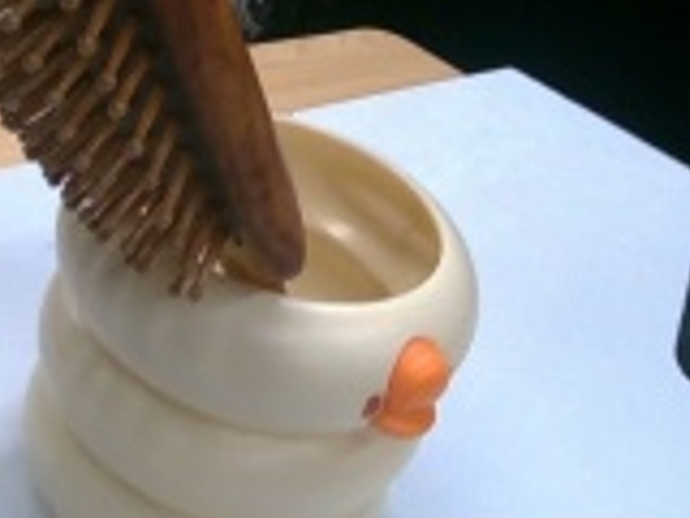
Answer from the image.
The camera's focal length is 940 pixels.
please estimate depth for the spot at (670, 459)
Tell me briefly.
The spot at (670, 459) lies at roughly 362 millimeters from the camera.
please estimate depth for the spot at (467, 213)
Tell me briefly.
The spot at (467, 213) lies at roughly 458 millimeters from the camera.
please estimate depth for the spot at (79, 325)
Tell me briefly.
The spot at (79, 325) lies at roughly 220 millimeters from the camera.
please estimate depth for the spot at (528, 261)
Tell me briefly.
The spot at (528, 261) lies at roughly 441 millimeters from the camera.
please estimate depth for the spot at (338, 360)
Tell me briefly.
The spot at (338, 360) lies at roughly 200 millimeters from the camera.
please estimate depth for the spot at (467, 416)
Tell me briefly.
The spot at (467, 416) lies at roughly 346 millimeters from the camera.
